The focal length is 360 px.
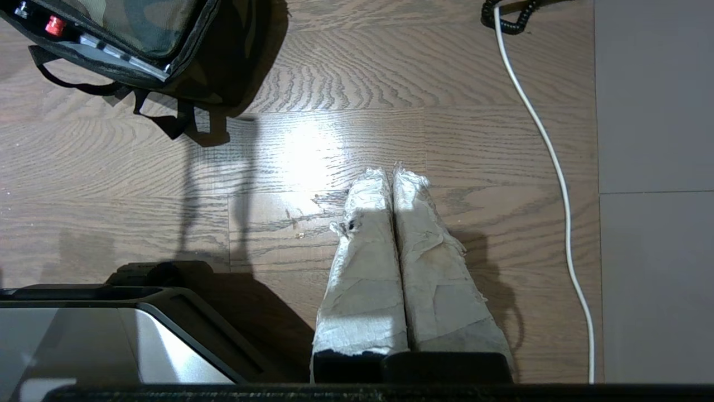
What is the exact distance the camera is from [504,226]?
575 mm

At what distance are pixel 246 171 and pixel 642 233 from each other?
0.584 metres

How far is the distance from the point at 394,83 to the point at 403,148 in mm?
106

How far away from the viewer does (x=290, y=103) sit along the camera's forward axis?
58.8 centimetres

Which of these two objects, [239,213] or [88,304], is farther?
[239,213]

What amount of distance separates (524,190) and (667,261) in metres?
0.199

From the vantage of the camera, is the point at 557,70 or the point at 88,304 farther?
the point at 557,70

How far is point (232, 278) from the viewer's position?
0.594 metres

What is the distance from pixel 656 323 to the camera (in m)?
0.463

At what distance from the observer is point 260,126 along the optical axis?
23.27 inches

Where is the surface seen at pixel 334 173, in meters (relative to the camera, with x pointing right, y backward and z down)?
(-0.039, -0.587, -0.048)

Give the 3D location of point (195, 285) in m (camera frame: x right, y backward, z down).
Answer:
(-0.270, -0.596, 0.137)

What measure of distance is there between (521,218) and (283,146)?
400 millimetres

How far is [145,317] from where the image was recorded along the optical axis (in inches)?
13.09

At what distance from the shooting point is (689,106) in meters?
0.401

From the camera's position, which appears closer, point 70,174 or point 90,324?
point 90,324

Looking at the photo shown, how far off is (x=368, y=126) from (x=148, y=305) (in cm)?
39.3

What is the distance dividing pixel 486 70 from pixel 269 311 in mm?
525

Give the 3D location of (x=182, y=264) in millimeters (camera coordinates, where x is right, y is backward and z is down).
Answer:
(-292, -597, 103)

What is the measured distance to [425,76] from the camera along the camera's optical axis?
0.579m

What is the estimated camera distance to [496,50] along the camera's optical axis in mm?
573
